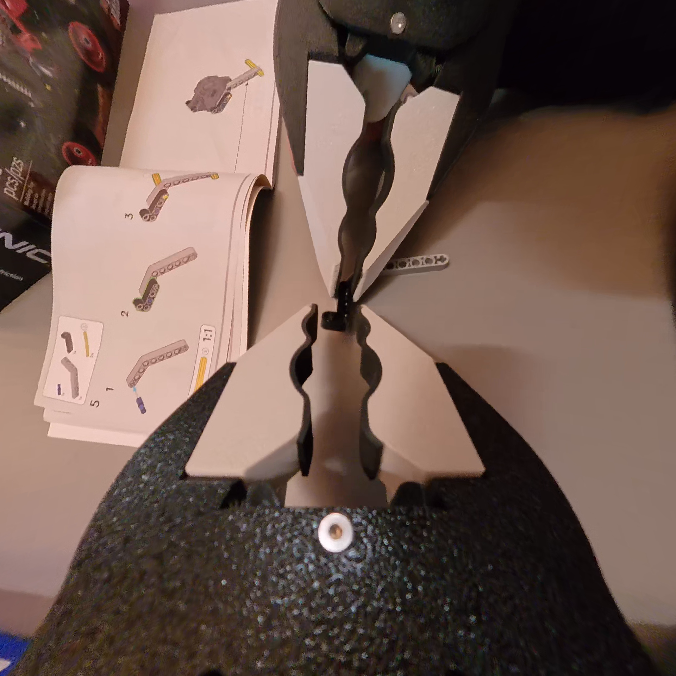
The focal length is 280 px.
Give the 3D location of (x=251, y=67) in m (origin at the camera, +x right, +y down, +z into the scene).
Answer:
(-0.072, -0.225, 0.236)

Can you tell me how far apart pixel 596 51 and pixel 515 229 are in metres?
0.107

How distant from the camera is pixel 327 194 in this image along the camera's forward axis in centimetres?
13.4

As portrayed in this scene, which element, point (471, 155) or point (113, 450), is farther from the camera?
point (471, 155)

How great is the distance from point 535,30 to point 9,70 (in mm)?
314

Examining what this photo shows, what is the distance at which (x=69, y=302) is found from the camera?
0.188 metres

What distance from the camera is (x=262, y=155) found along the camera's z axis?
0.700 feet

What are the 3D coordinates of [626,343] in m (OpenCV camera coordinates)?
(0.161, 0.003, 0.159)

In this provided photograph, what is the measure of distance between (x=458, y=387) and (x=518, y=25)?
0.222 meters

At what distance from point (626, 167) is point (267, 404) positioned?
263 millimetres

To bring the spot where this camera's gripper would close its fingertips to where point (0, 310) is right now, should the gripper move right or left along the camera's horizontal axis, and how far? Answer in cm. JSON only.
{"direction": "left", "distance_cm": 24.5}

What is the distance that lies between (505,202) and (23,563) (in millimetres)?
368

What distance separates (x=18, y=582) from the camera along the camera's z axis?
16.4 cm

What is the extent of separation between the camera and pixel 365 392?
0.552 ft

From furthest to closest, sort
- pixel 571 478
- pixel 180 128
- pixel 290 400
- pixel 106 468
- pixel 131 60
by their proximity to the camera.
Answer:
pixel 131 60 → pixel 180 128 → pixel 106 468 → pixel 571 478 → pixel 290 400

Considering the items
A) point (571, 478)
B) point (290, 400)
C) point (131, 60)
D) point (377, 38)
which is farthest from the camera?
point (131, 60)

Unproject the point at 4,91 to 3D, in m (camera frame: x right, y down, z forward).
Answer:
(-0.197, -0.146, 0.168)

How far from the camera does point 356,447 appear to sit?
162 millimetres

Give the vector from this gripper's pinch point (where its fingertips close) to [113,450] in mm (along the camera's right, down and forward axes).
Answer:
(-139, 84, 23)

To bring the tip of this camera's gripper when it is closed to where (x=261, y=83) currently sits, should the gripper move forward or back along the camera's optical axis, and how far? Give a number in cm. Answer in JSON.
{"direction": "forward", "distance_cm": 7.8}

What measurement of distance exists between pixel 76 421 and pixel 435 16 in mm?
277

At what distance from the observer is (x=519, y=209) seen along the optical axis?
0.184 metres

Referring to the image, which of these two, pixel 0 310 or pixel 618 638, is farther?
pixel 0 310

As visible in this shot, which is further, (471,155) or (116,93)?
(116,93)

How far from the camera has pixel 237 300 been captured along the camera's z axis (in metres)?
0.174

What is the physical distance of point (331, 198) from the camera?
0.135 m

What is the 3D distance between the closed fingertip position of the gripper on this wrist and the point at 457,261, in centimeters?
8.8
